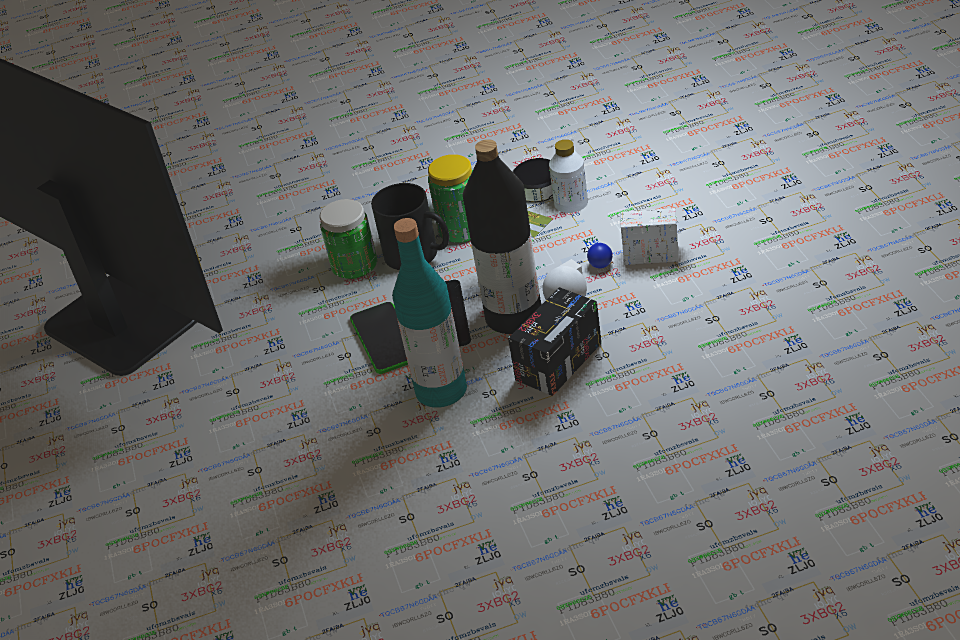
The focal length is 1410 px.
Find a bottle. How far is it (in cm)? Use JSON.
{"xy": [426, 324], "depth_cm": 190.6}
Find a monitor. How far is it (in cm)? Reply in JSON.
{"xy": [100, 220], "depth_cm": 205.2}
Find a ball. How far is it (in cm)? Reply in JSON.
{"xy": [599, 255], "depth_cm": 216.4}
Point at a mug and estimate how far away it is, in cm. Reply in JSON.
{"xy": [401, 207], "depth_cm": 227.7}
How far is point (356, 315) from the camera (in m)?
2.176
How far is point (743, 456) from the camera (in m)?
1.861
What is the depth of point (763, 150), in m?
2.363
